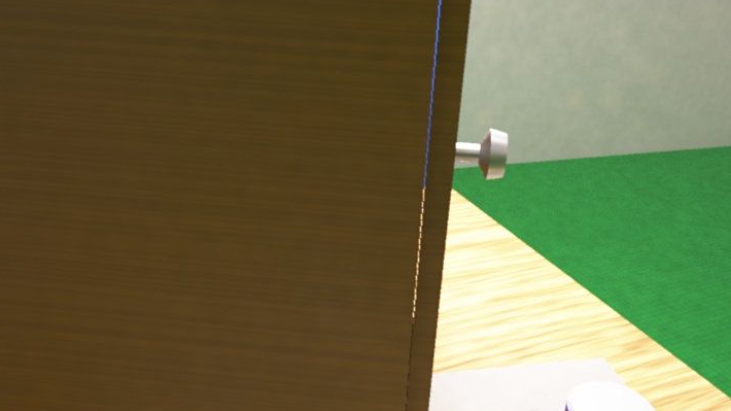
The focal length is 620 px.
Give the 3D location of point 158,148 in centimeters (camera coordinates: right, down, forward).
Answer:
(-10.7, -2.9, 32.5)

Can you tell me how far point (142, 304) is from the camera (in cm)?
36.6

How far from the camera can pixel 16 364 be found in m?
0.397

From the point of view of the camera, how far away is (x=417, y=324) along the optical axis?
0.358 m

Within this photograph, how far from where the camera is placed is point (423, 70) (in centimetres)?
29.2

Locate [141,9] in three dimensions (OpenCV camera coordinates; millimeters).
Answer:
(-105, -92, 297)

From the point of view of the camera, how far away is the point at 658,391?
0.653 metres

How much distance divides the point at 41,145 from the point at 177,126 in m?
0.076

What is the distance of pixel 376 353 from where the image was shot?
1.186 feet

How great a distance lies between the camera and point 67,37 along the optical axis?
0.307 m

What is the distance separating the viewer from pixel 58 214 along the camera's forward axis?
1.142 ft

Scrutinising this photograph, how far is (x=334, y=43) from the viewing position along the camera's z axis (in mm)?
292

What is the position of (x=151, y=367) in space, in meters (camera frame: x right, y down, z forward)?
(-0.132, 0.100, 0.385)
